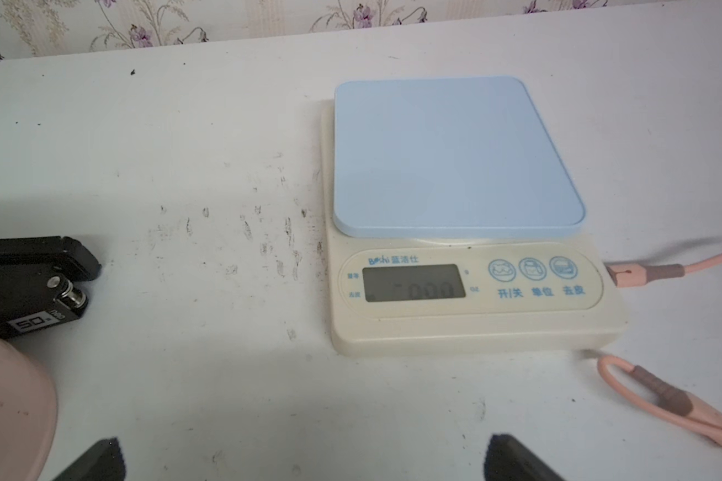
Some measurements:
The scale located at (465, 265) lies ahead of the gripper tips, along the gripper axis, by 9 centimeters.
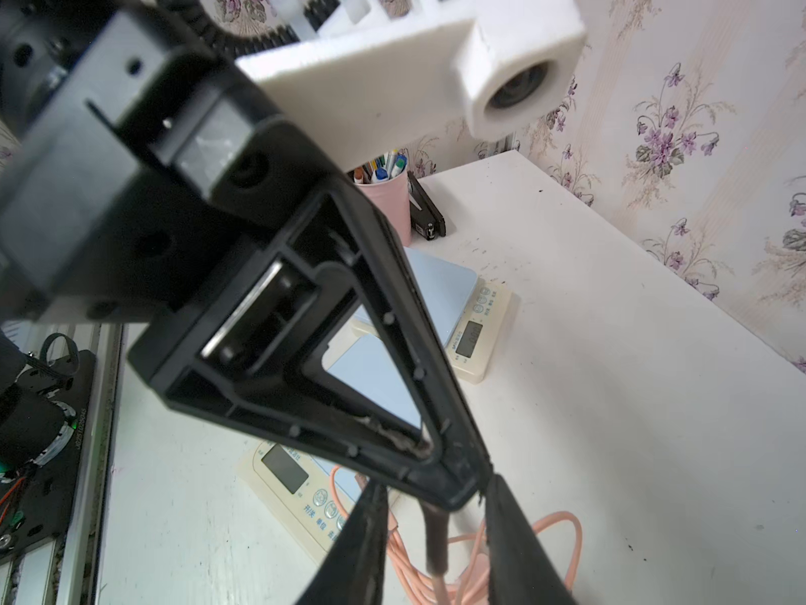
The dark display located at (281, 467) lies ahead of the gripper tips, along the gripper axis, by 15 centimeters.
